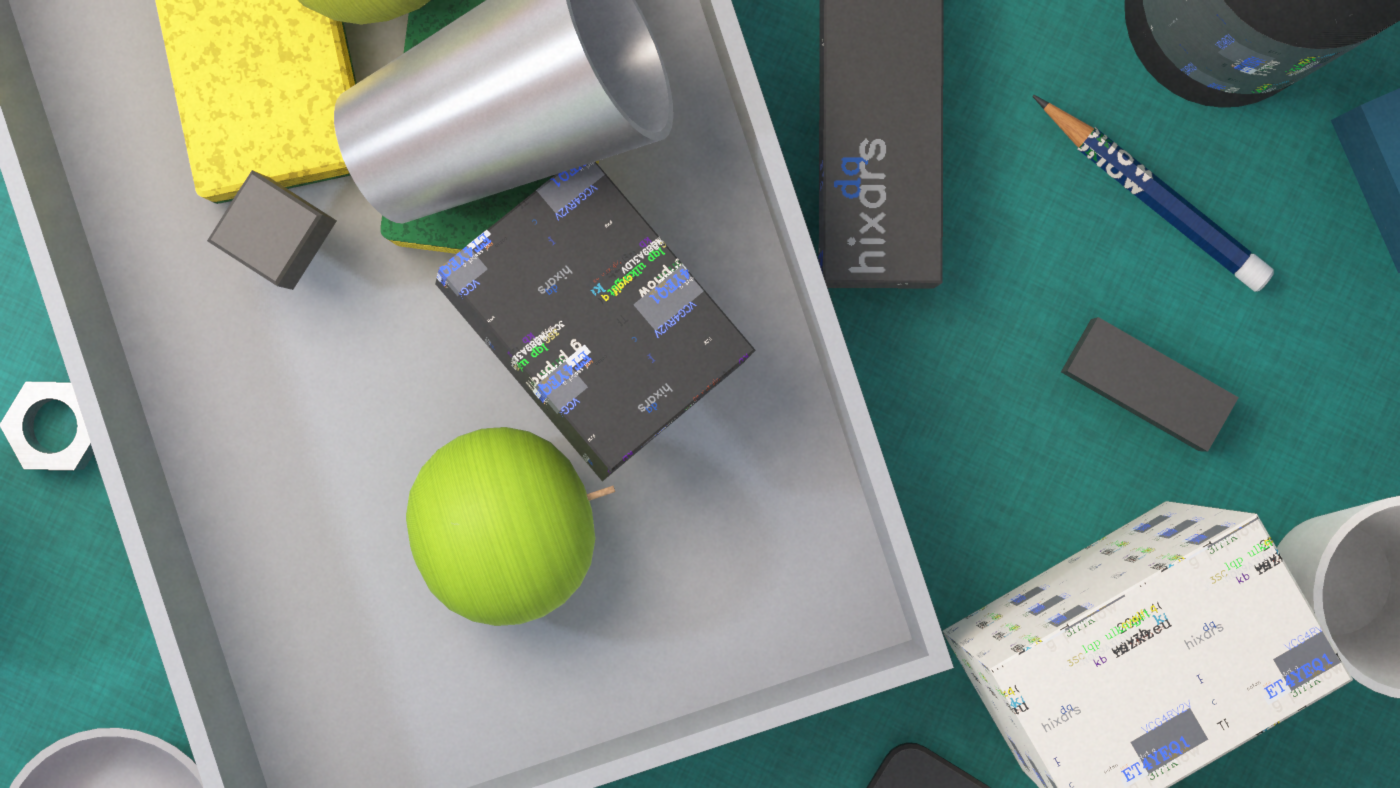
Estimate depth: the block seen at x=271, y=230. 92.5 cm
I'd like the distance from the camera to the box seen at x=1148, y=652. 82.3 cm
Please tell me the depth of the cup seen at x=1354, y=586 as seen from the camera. 98.1 cm
